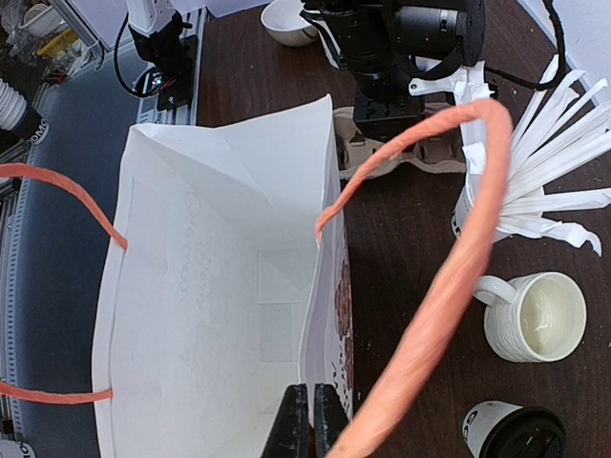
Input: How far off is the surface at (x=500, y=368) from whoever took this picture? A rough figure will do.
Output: The surface at (x=500, y=368) sits 32 centimeters from the camera.
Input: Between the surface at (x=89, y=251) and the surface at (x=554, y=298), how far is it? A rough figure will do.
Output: The distance separating the surface at (x=554, y=298) and the surface at (x=89, y=251) is roughly 66 centimeters.
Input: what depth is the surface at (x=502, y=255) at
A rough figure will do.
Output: Measured from the camera, the surface at (x=502, y=255) is 36 centimeters away.
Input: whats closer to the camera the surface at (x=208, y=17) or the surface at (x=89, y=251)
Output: Comparing the surface at (x=208, y=17) with the surface at (x=89, y=251), the nearer to the camera is the surface at (x=89, y=251).
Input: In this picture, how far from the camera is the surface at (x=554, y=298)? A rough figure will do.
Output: The camera is separated from the surface at (x=554, y=298) by 29 centimeters.
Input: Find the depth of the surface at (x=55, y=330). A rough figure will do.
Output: Along the camera's viewing axis, the surface at (x=55, y=330) is 42 centimeters out.
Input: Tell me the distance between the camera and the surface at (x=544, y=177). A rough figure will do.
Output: The surface at (x=544, y=177) has a depth from the camera of 25 centimeters.
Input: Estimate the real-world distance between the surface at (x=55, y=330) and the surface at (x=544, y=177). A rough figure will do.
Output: The Euclidean distance from the surface at (x=55, y=330) to the surface at (x=544, y=177) measures 71 centimeters.
